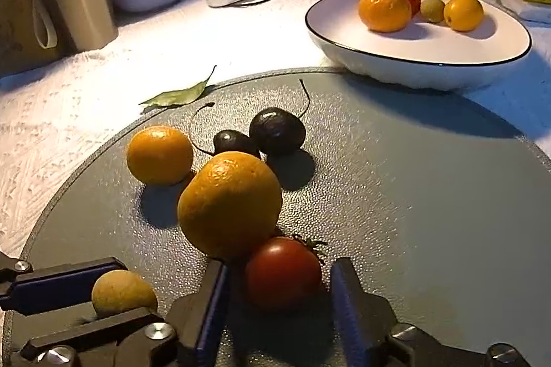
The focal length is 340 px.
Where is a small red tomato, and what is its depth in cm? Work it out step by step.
Position in the image: (282, 279)
Opposite edges: (245, 275), (321, 268)
Size in the image = sqrt((321 - 245)**2 + (275 - 268)**2) = 76 px
Actual size ~ 2.7 cm
Distance = focal length * actual size / size in the image = 340 * 2.7 / 76 = 12.1 cm
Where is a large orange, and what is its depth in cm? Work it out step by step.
Position in the image: (230, 205)
Opposite edges: (198, 249), (265, 163)
Size in the image = sqrt((265 - 198)**2 + (249 - 163)**2) = 109 px
Actual size ~ 4.2 cm
Distance = focal length * actual size / size in the image = 340 * 4.2 / 109 = 13.1 cm
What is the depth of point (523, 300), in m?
0.107
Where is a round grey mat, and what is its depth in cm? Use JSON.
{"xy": [449, 230], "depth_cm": 13.6}
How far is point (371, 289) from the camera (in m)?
0.126
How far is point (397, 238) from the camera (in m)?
0.139
